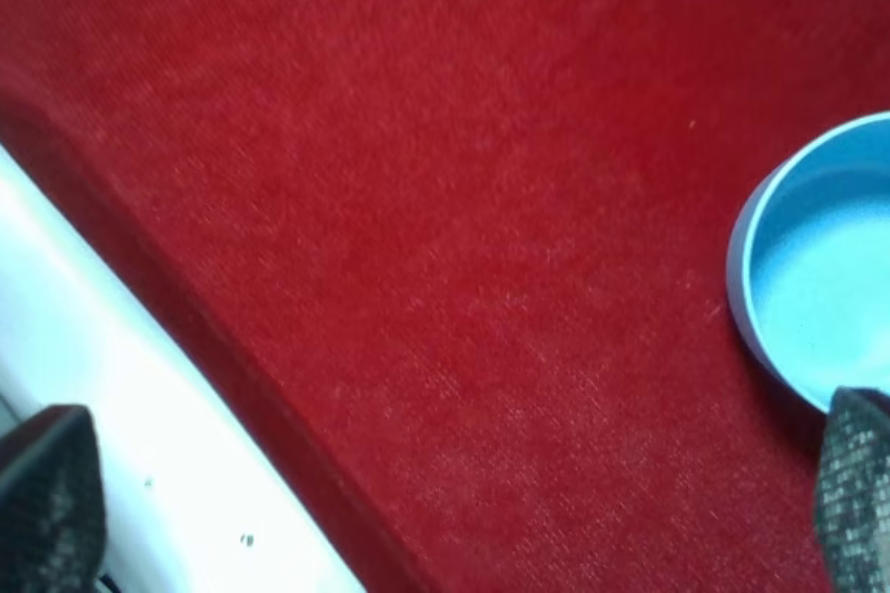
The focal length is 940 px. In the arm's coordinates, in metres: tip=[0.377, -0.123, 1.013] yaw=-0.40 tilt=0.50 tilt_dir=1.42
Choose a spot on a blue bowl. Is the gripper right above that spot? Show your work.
Blue bowl: at (824, 239)
Spot straight below the gripper: (501, 353)
Offset right in the picture ≈ 0.131 m
Offset up in the picture ≈ 0.048 m
Picture right, in the arm's axes = (cos(yaw), sin(yaw)) = (cos(-0.40), sin(-0.40)) = (0.921, -0.389)
Picture up, in the arm's axes = (-sin(yaw), cos(yaw)) = (0.389, 0.921)
Move = offset right × picture right + offset up × picture up = 0.131 × (0.921, -0.389) + 0.048 × (0.389, 0.921) = (0.139, -0.007) m
Goal = tip + move = (0.377, -0.123) + (0.139, -0.007) = (0.516, -0.130) m
Length of the move = √(0.139² + (-0.007)²) = 0.139 m
Lined up (within 0.02 m)? 0.139 ≥ 0.02, so no
